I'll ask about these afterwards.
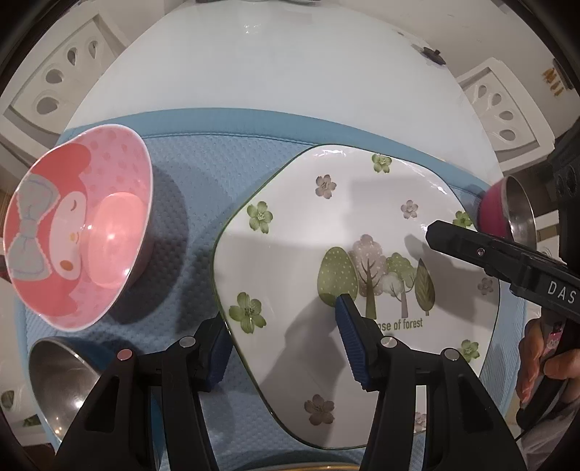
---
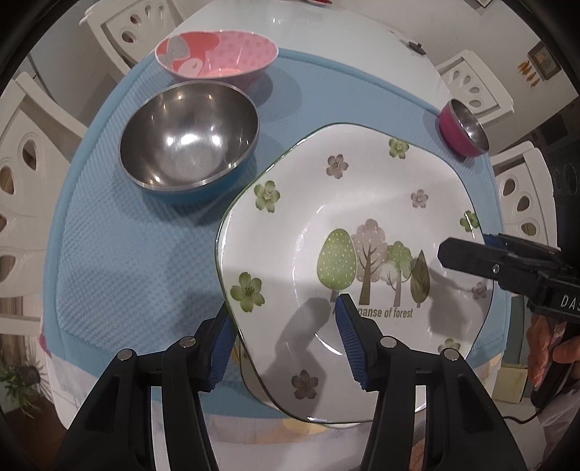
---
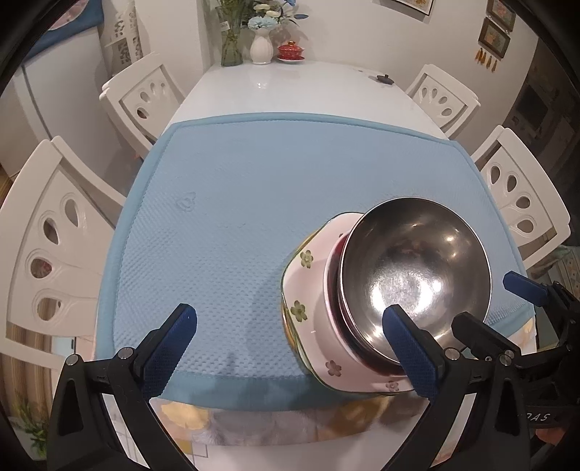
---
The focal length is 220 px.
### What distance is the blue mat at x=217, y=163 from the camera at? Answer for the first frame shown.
Somewhere near 161 mm.

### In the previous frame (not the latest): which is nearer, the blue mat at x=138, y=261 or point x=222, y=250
Going with point x=222, y=250.

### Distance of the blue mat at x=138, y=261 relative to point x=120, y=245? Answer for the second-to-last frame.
roughly 26 mm

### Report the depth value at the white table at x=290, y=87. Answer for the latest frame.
Around 502 mm.

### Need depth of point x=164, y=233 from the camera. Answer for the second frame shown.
175 mm.

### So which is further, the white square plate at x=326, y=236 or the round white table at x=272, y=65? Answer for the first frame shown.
I think the round white table.

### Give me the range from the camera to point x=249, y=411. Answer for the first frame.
Somewhere near 125 mm.

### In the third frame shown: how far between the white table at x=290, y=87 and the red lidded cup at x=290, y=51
298 mm or so.

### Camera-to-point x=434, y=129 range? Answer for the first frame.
236 mm from the camera.

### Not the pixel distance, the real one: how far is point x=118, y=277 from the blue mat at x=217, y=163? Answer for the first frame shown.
approx 117 mm

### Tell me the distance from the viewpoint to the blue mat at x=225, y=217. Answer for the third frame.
The depth is 264 mm.

